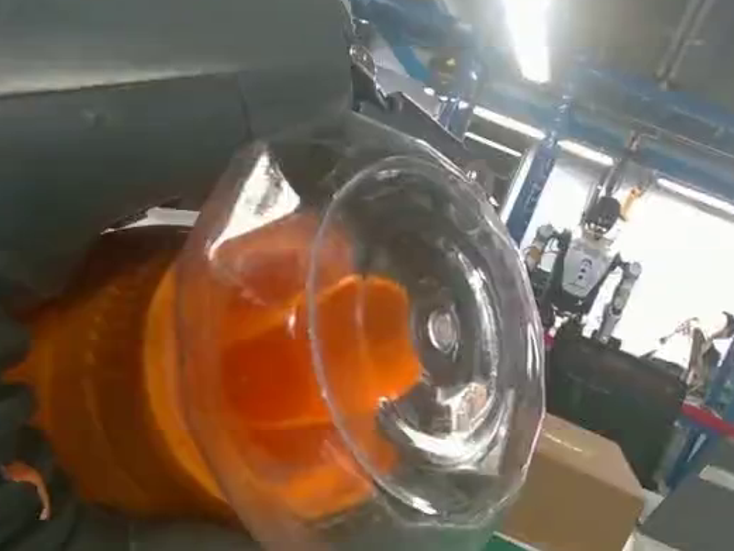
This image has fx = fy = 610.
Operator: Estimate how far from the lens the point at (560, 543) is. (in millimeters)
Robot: approximately 706 mm
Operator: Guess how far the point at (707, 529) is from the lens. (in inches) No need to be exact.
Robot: approximately 32 in
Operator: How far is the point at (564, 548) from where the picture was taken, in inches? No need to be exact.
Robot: approximately 28 in
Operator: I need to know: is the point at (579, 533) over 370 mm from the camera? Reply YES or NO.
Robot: YES
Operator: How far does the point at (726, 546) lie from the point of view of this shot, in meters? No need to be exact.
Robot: approximately 0.81 m
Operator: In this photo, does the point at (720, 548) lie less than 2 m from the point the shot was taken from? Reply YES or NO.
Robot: YES
